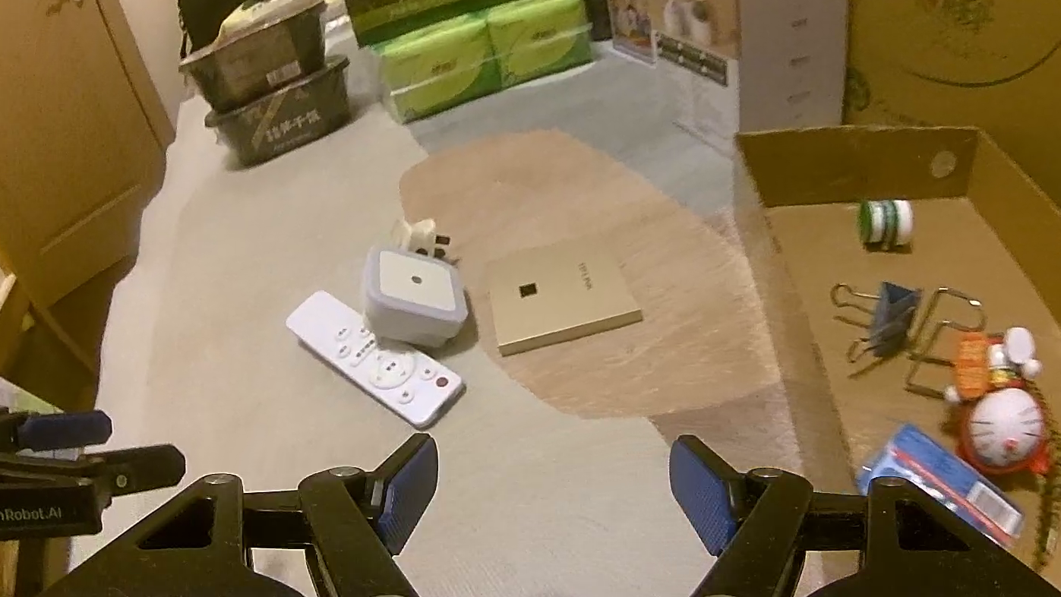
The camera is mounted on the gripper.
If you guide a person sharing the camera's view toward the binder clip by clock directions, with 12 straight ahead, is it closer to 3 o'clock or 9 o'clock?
3 o'clock

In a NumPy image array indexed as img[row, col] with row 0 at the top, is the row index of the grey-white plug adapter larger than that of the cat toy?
no

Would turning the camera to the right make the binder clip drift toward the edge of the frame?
no

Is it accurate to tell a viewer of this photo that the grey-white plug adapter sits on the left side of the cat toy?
yes

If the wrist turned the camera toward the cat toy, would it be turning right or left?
right

